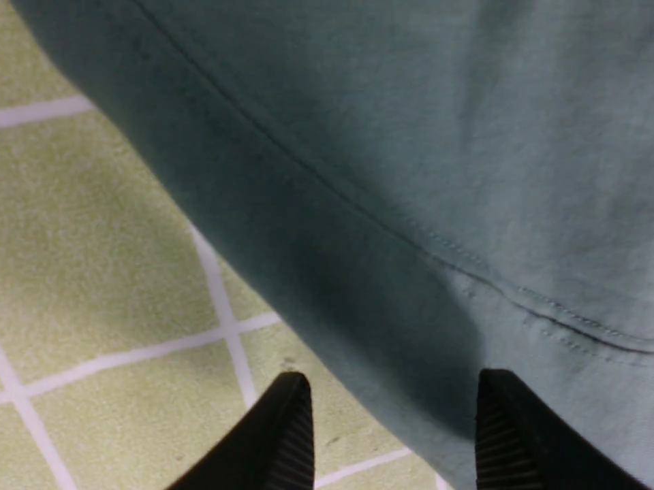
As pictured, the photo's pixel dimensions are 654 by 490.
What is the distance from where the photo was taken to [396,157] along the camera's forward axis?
0.116 m

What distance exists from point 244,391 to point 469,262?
57 millimetres

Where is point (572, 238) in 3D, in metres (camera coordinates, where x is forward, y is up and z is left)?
(0.135, 0.001, -0.055)

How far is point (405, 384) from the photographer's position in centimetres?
14.0

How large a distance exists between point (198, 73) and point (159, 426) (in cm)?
7.5

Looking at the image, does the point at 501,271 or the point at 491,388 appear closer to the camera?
the point at 491,388

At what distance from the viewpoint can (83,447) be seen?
5.22 inches

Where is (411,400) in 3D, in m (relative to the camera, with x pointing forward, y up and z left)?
(0.143, -0.036, -0.020)

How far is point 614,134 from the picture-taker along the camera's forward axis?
130mm

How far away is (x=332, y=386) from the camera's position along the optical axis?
14.2 centimetres

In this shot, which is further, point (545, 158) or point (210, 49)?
point (545, 158)

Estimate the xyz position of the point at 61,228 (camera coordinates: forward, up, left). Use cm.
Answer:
(11.3, 0.3, 4.6)

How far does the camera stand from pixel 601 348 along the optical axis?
0.150 m

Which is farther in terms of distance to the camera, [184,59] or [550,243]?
[550,243]

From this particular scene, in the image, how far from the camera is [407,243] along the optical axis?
0.126 metres

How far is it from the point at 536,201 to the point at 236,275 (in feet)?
0.213

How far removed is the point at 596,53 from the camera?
12.2cm

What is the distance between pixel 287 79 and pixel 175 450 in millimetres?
85

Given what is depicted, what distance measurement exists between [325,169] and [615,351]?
0.092 meters

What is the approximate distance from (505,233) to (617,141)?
0.104 feet

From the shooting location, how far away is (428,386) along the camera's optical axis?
14.2 centimetres
